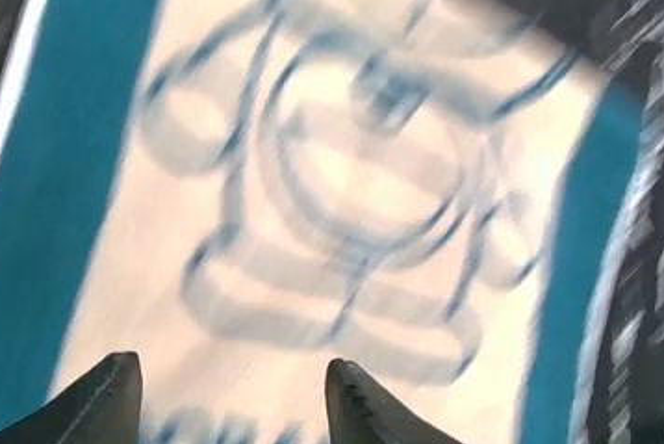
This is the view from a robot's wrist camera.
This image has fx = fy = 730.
Distance from the claw tips to the towel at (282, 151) is estimated at 20.3 cm.
